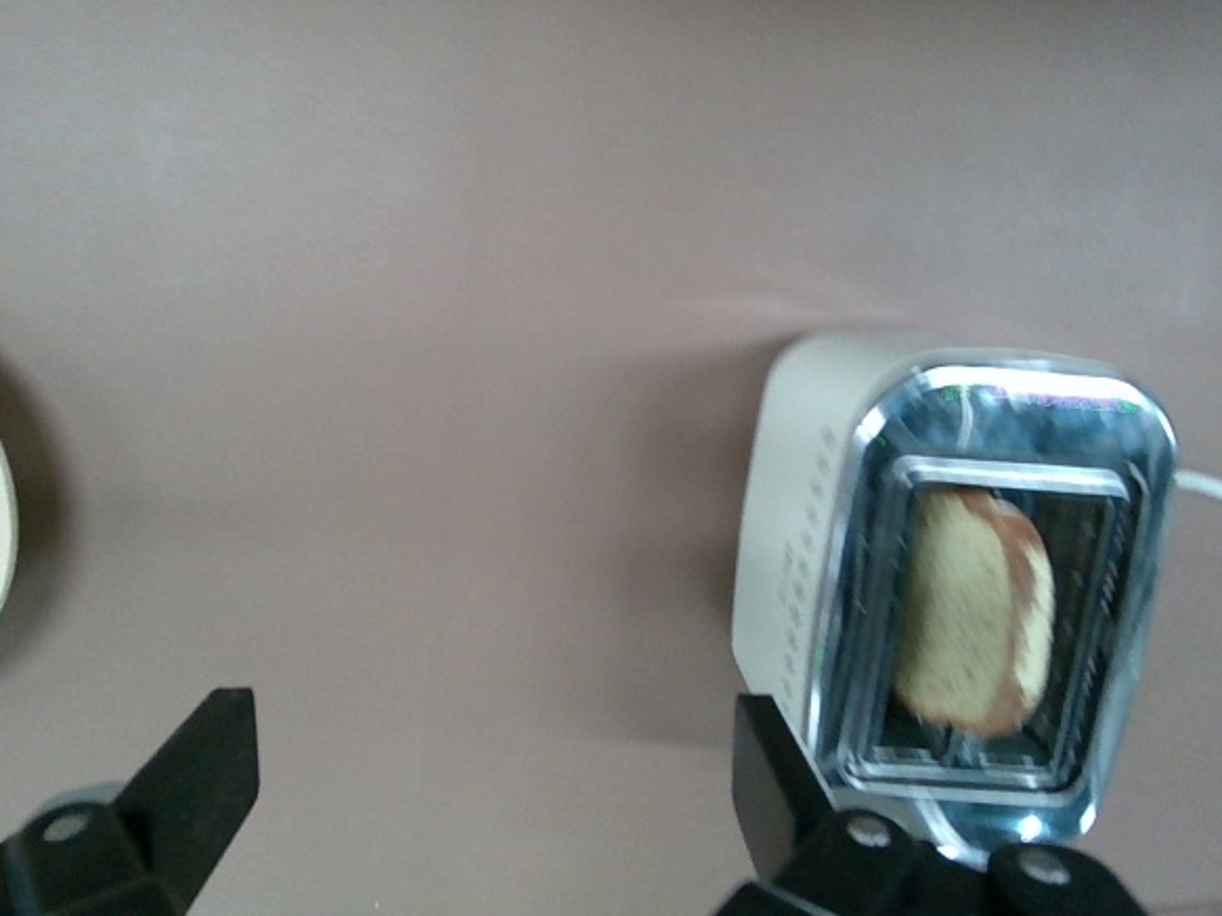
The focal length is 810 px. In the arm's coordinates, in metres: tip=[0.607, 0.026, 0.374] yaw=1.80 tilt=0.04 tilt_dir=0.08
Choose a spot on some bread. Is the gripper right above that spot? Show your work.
Bread: pixel (971, 608)
Going straight down, the gripper lands at: (537, 419)
Gap right in the picture ~ 0.194 m
Gap up in the picture ~ -0.056 m
Picture right, in the arm's axes = (cos(yaw), sin(yaw)) = (cos(1.80), sin(1.80)) = (-0.227, 0.974)
Picture up, in the arm's axes = (-sin(yaw), cos(yaw)) = (-0.974, -0.227)
Move = gap right * picture right + gap up * picture up = 0.194 * (-0.227, 0.974) + (-0.056) * (-0.974, -0.227) = (0.011, 0.202) m
Goal = tip + move = (0.607, 0.026) + (0.011, 0.202) = (0.618, 0.228) m
Length of the move = sqrt(0.011**2 + 0.202**2) = 0.202 m
Lined up (within 0.02 m)? 0.202 >= 0.02, so no
